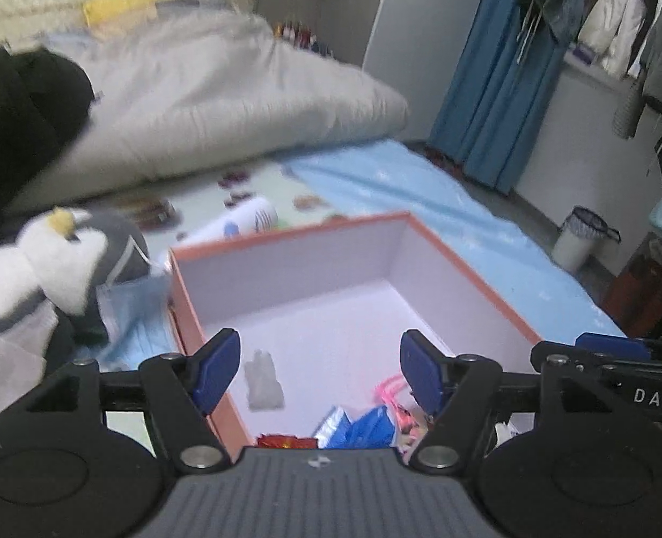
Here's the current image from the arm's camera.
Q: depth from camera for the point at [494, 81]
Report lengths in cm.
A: 196.0
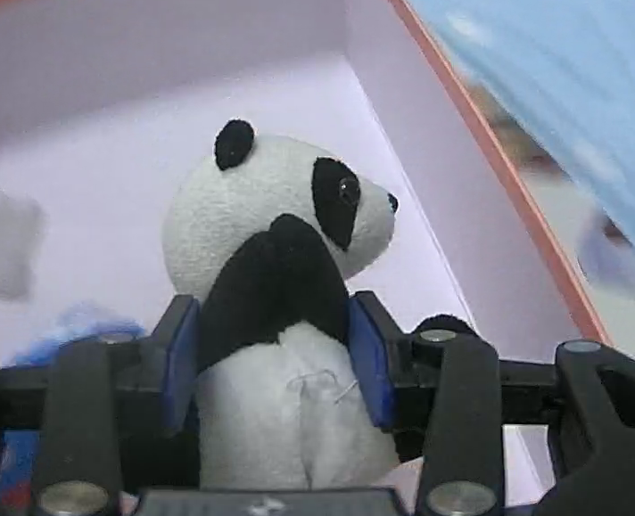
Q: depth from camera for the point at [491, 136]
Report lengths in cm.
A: 23.3
